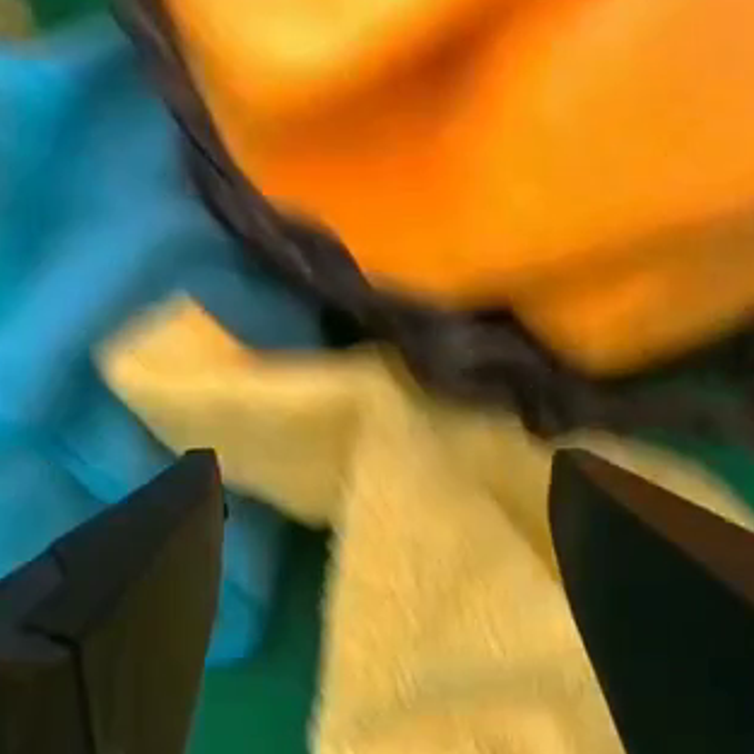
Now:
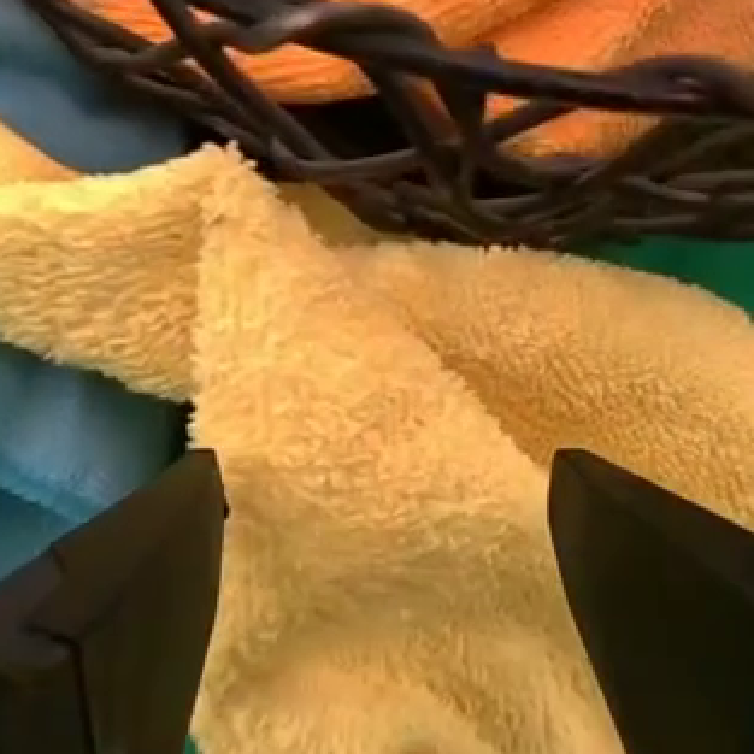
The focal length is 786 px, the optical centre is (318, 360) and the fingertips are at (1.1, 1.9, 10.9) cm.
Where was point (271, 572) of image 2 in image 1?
[384, 664]
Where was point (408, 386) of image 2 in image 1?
[488, 543]
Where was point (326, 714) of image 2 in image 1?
out of view
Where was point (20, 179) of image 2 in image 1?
[226, 366]
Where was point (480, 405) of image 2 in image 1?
[531, 551]
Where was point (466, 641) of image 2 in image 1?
[504, 716]
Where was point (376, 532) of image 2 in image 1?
[455, 643]
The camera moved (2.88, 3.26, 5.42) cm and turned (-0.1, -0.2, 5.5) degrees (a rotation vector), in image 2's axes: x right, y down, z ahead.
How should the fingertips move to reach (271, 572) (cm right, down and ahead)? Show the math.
Same point in image 1: (384, 664)
Lens distortion: small
Corrected for the turn = (384, 664) rotated by (0.1, 0.2, -5.5) degrees = (415, 655)
Shift in x = 415 - 271 = 144 px
Pixels from centre = 415 - 318 = 97 px
Depth = (focal length · move right - pixels from centre · move ahead) / shift = (786 · 2.88 - 97 · 5.42) / 144 = (2263.68 - 525.74) / 144 = 1737.94 / 144 = 12.1 cm
Right of the camera = (x - centre x) · depth / focal length = (271 - 318) · 12.1 / 786 = -0.7 cm
Down from the camera = (y - centre y) · depth / focal length = (572 - 360) · 12.1 / 786 = 3.3 cm
Offset = (right, down, depth) - fingertips = (-0.7, 3.3, 12.1) - (1.1, 1.9, 10.9) = (-1.8, 1.4, 1.2) cm
Between the fingers? maybe
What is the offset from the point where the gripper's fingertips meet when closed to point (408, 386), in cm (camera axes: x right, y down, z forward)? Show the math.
Same point in image 1: (488, 543)
Lens distortion: small
Corrected for the turn = (488, 543) rotated by (0.1, 0.2, -5.5) degrees = (508, 524)
Shift in y = 524 - 386 = 138 px
Pixels from centre = 524 - 360 = 164 px
Depth = (focal length · move down - pixels from centre · move ahead) / shift = (786 · 3.26 - 164 · 5.42) / 138 = (2562.36 - 888.88) / 138 = 1673.48 / 138 = 12.1 cm
Right of the camera = (x - centre x) · depth / focal length = (408 - 318) · 12.1 / 786 = 1.4 cm
Down from the camera = (y - centre y) · depth / focal length = (386 - 360) · 12.1 / 786 = 0.4 cm
Offset = (right, down, depth) - fingertips = (1.4, 0.4, 12.1) - (1.1, 1.9, 10.9) = (0.3, -1.5, 1.2) cm
Between the fingers? no
